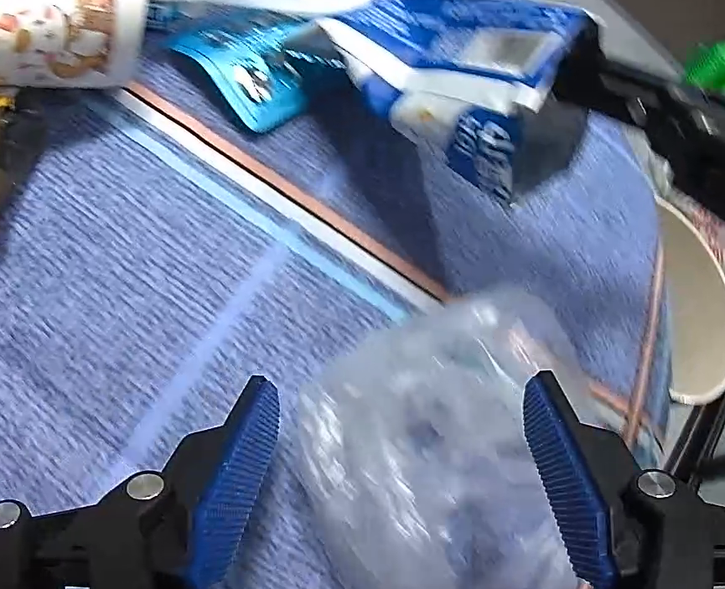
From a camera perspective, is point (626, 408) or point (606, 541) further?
point (626, 408)

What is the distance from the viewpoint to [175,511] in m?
0.072

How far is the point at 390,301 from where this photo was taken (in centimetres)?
18.5

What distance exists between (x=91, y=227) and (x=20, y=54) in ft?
0.218

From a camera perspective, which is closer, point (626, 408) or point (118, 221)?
point (118, 221)

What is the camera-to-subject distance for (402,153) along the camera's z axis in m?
0.213

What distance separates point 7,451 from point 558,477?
0.153 m

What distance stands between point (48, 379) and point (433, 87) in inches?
5.99

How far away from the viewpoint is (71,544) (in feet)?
0.210

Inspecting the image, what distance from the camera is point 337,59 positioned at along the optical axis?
189 millimetres

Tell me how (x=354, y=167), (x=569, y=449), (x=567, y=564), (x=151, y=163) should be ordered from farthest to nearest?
(x=354, y=167)
(x=151, y=163)
(x=567, y=564)
(x=569, y=449)

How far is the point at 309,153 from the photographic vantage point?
200mm

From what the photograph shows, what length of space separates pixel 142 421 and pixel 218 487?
8.0 cm

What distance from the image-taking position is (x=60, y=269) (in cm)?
15.3

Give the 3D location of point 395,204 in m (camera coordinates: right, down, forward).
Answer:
(0.013, -0.036, 0.203)

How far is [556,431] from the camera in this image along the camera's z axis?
0.301 feet

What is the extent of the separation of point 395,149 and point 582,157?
0.105 m

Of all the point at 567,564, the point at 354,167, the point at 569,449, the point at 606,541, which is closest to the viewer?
the point at 606,541

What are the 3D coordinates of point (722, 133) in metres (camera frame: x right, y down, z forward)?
(0.078, -0.034, 0.088)

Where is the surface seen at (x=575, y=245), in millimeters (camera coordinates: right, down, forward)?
(97, -22, 220)

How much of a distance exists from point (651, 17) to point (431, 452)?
2.178m

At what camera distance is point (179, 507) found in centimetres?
7.3

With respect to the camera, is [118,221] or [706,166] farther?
[118,221]
